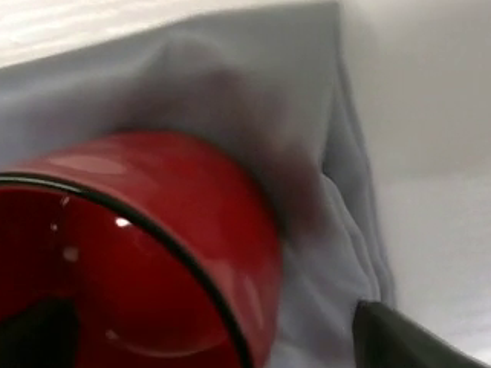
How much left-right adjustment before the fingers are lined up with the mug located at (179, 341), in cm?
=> About 1.3 cm to the left.
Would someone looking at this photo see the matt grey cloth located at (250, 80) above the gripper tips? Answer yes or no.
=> Yes.
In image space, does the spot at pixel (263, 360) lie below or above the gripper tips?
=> The spot at pixel (263, 360) appears below the gripper tips in the 2D image.
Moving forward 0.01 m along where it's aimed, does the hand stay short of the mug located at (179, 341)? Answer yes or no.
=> Yes
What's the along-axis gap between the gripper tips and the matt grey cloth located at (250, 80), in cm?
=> Approximately 6.6 cm.
